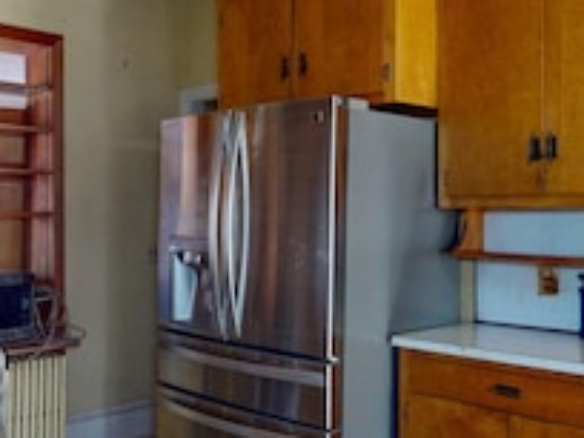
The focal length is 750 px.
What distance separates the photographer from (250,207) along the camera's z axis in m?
2.83

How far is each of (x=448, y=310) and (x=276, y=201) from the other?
90 centimetres

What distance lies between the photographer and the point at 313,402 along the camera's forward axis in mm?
2686

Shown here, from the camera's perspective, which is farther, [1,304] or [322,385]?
[1,304]

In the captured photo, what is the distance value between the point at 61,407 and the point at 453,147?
2.14 meters

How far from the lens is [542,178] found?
2.85 meters

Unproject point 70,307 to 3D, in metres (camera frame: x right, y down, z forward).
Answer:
(-1.16, 0.47, 3.76)

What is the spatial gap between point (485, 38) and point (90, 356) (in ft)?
7.95

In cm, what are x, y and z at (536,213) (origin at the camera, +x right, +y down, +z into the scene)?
(86, -2, 314)

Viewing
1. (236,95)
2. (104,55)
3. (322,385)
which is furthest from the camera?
(104,55)

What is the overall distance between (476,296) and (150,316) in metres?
1.80

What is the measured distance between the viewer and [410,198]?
2.99 metres

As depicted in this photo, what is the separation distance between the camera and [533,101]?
9.40 feet

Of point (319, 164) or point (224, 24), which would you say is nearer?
point (319, 164)

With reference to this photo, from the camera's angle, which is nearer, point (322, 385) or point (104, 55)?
point (322, 385)

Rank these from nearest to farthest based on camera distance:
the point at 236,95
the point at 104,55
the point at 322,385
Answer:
the point at 322,385, the point at 236,95, the point at 104,55

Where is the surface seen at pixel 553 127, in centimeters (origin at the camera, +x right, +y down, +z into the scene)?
(83, -31, 283)

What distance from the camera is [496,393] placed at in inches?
105

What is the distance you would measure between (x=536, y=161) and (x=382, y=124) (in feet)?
1.69

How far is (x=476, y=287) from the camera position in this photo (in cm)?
329

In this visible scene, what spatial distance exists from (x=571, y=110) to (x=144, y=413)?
267cm

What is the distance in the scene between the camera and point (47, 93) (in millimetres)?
3691

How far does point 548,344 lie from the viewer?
281cm
